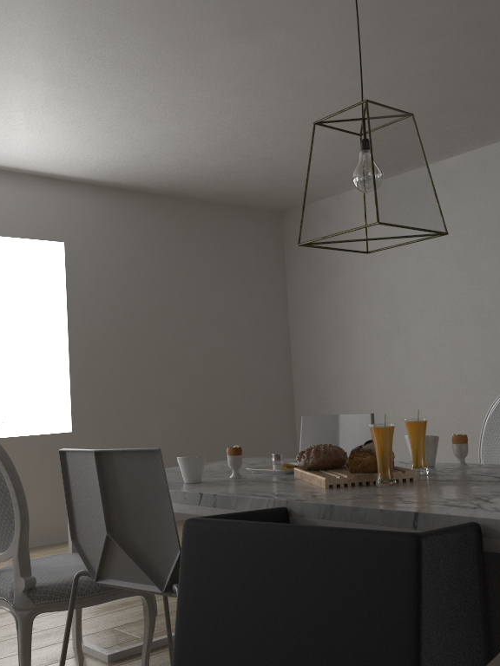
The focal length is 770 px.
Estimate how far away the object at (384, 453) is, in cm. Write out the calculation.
Opposite edges: (385, 422), (393, 484)
Real span ≈ 16.6 cm
Span in the image = sqrt((393 - 385)^2 + (484 - 422)^2) = 63 px
Depth = focal length * real span / span in the image = 770 * 16.6 / 63 = 202.9 cm
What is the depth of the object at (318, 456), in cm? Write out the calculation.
Opposite edges: (296, 459), (347, 454)
Real span ≈ 15.6 cm
Span in the image = sqrt((347 - 296)^2 + (459 - 454)^2) = 51 px
Depth = focal length * real span / span in the image = 770 * 15.6 / 51 = 235.5 cm
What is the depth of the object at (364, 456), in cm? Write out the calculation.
Opposite edges: (368, 440), (368, 473)
Real span ≈ 9.2 cm
Span in the image = 473 - 440 = 33 px
Depth = focal length * real span / span in the image = 770 * 9.2 / 33 = 214.7 cm
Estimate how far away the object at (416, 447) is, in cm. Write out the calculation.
Opposite edges: (416, 415), (418, 472)
Real span ≈ 16.8 cm
Span in the image = sqrt((418 - 416)^2 + (472 - 415)^2) = 57 px
Depth = focal length * real span / span in the image = 770 * 16.8 / 57 = 226.9 cm
